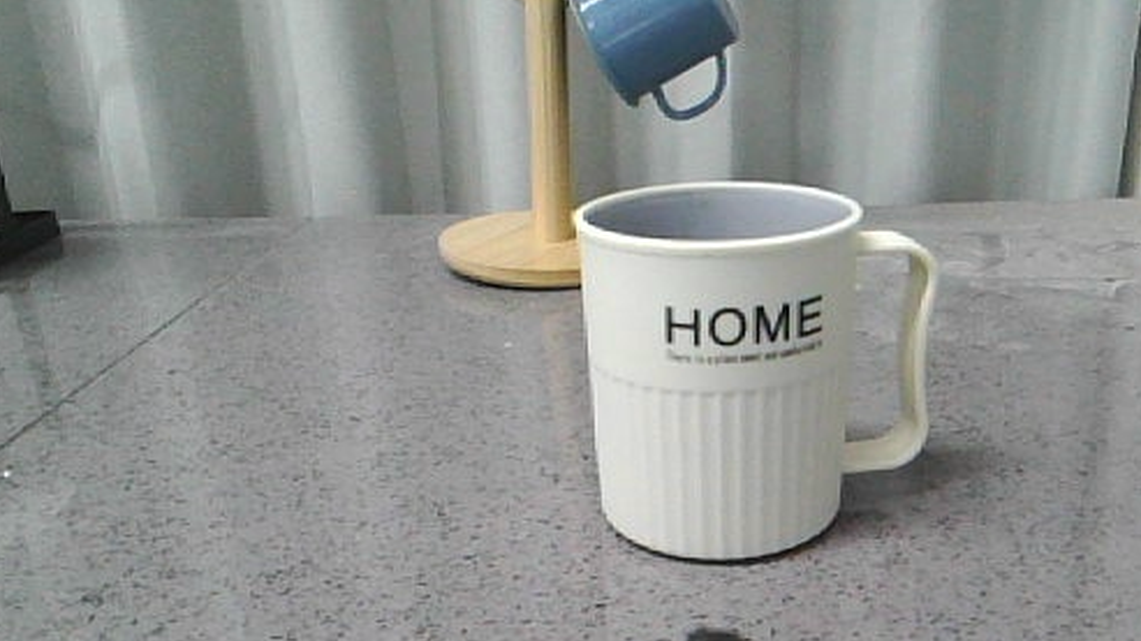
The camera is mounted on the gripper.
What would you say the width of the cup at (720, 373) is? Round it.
11 centimeters
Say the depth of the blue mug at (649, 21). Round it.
57 centimeters
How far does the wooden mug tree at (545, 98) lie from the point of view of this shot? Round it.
61 centimeters
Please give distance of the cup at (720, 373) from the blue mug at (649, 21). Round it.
32 centimeters
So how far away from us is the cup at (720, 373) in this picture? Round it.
31 centimeters
